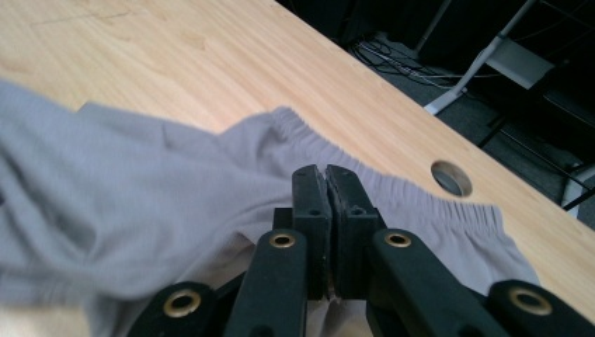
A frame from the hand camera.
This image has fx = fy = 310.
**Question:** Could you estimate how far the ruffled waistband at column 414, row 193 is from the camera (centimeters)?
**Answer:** around 30.0 centimeters

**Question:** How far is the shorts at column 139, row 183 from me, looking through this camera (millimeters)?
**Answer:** around 217 millimeters

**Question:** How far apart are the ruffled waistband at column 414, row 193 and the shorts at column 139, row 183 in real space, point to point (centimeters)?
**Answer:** around 24.3 centimeters

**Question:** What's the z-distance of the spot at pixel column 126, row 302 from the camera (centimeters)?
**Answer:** around 17.6 centimeters

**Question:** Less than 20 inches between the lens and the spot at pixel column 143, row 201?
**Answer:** yes

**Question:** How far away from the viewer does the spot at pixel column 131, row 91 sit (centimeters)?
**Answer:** around 28.1 centimeters

